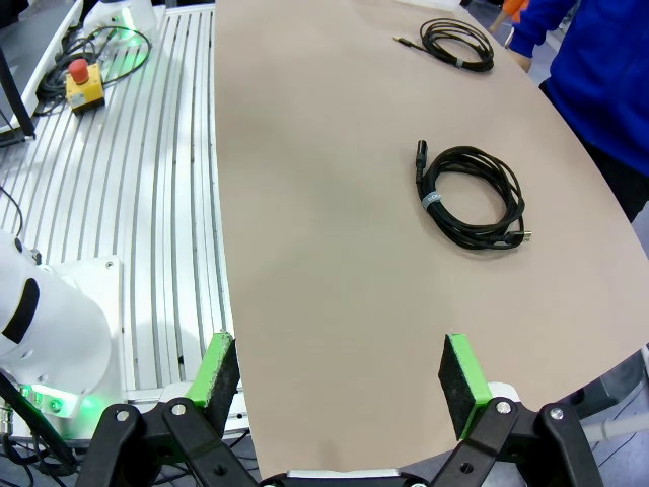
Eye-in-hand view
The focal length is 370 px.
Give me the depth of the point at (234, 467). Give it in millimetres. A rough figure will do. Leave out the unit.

73

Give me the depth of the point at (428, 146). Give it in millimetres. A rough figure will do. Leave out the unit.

435

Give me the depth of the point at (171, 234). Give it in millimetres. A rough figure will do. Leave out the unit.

490

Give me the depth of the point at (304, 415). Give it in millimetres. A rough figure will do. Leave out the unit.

269

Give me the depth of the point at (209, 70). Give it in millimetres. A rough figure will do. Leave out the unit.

682

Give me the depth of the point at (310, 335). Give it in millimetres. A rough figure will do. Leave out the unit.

302

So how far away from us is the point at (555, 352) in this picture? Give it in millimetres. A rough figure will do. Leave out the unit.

323

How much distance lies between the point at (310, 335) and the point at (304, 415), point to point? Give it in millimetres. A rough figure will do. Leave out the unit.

67

